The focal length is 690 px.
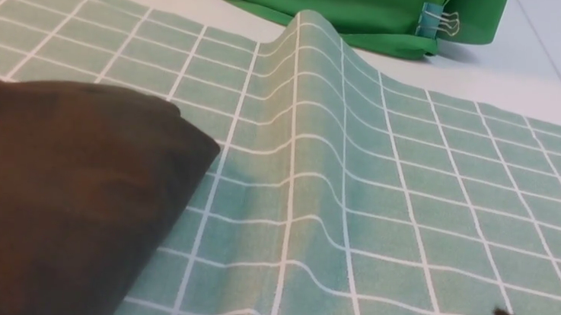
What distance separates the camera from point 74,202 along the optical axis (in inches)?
12.25

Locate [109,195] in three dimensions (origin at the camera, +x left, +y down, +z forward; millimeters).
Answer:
(79, 18, 325)

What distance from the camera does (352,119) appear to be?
1.782ft

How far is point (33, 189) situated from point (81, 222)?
2.6 cm

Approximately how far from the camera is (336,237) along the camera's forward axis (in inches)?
16.02

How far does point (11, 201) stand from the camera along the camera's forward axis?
0.295 m

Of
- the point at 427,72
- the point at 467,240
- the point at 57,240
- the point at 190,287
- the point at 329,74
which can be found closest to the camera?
the point at 57,240

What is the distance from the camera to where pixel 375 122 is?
22.11 inches

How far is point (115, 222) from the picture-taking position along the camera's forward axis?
12.36 inches

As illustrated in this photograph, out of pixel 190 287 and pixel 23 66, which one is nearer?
pixel 190 287

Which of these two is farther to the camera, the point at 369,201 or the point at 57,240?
the point at 369,201

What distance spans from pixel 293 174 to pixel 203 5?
0.294m

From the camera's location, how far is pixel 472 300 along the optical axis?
397mm

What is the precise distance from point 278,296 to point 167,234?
0.215ft

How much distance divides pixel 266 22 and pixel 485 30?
236 mm

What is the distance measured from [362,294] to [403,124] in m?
0.234

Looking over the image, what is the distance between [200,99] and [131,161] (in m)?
0.170

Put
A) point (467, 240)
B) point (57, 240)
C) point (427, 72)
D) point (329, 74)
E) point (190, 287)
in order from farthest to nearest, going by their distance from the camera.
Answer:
point (427, 72)
point (329, 74)
point (467, 240)
point (190, 287)
point (57, 240)

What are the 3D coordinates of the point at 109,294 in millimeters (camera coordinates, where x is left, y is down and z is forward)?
(72, 58, 293)

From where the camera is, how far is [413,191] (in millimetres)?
487

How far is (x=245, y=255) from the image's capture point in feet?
1.246

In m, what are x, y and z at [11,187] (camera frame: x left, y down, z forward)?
(0.115, 0.013, 0.303)

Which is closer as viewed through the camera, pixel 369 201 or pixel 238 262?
pixel 238 262
